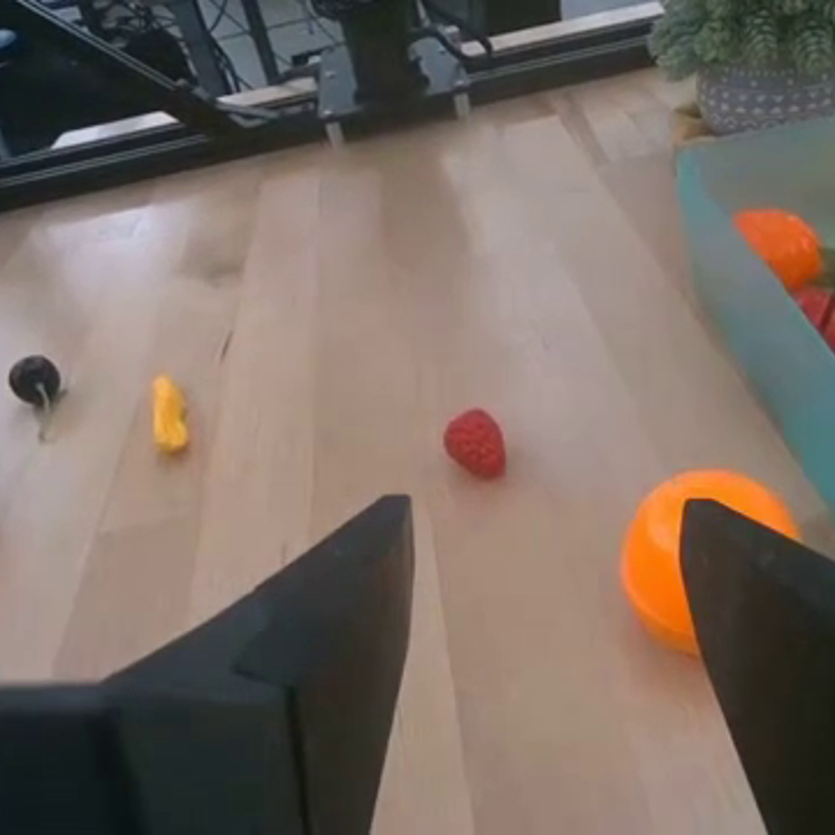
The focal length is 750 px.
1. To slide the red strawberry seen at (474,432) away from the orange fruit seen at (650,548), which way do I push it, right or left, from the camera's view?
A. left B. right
A
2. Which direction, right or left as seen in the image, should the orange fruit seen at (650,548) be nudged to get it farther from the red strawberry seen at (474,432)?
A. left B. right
B
